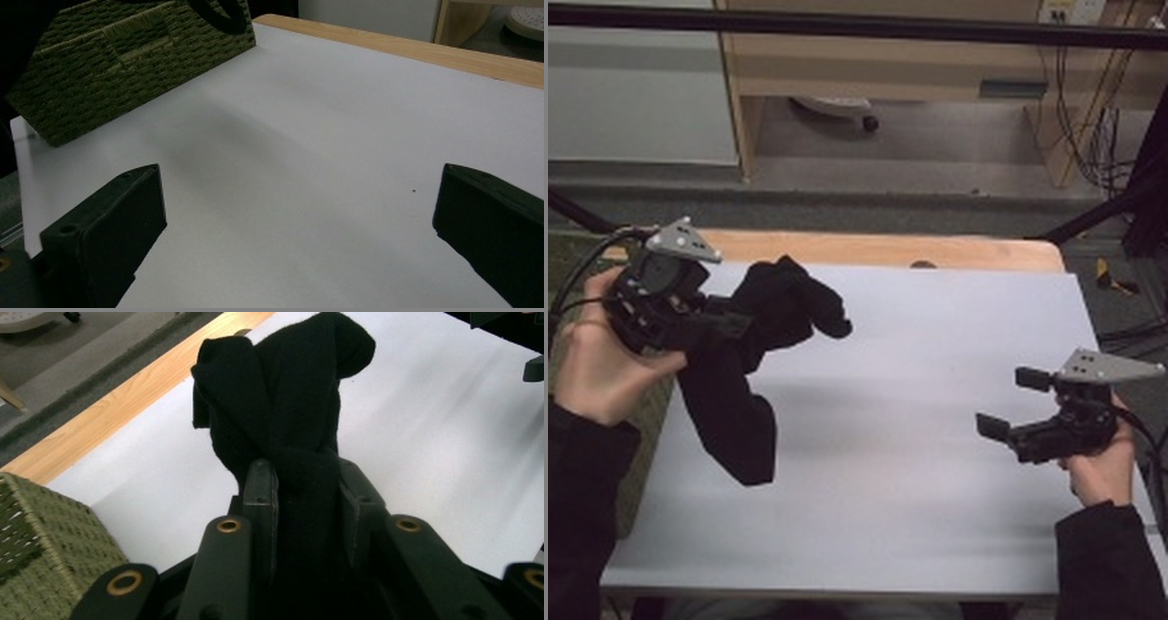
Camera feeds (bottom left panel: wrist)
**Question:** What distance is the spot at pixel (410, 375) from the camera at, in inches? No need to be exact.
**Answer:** Somewhere near 17in.

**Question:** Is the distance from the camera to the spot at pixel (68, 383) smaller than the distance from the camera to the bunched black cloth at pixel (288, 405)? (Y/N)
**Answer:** N.

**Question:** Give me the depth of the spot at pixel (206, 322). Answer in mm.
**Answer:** Roughly 1435mm from the viewpoint.

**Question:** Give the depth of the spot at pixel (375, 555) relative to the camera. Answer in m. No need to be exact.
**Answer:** 0.07m, roughly.

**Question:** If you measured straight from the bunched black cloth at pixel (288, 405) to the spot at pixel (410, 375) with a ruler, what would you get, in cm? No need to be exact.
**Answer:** Straight line: 40cm.

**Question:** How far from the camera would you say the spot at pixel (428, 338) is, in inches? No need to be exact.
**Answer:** 18in or so.

